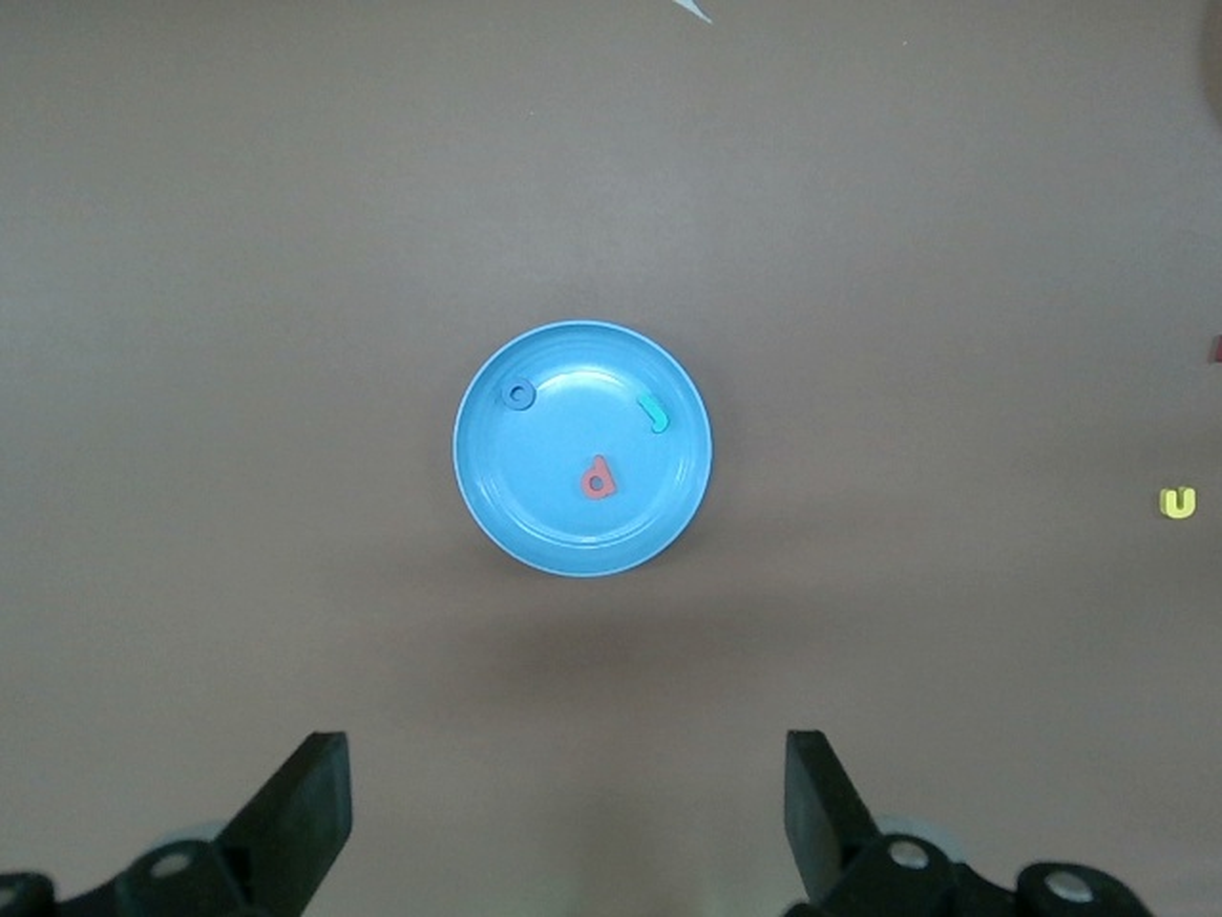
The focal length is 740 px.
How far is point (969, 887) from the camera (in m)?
0.10
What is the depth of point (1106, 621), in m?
0.61
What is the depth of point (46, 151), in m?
0.56
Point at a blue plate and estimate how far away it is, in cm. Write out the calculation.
Location: (583, 438)
Endpoints: (455, 448), (711, 448)
Apparent size = 711 - 455 = 256 px
True size ≈ 19.7 cm
Distance from the camera = focal length × true size / apparent size = 740 × 19.7 / 256 = 56.9 cm
